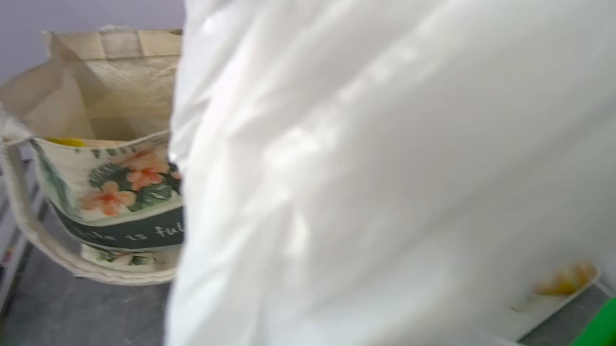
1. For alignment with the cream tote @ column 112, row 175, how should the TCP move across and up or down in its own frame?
Left by 17.8 cm, down by 5.7 cm.
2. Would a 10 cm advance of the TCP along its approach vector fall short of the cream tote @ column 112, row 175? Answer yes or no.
Yes.
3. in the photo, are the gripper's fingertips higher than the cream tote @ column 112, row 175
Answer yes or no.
No.
